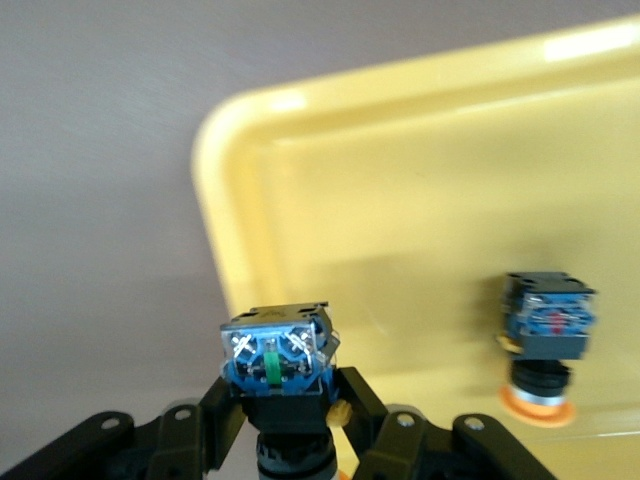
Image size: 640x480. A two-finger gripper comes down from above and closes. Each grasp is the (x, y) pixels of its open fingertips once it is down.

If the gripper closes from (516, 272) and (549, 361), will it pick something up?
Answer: No

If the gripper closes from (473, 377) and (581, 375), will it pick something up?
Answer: Yes

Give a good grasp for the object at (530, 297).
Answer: [[498, 403], [513, 265]]

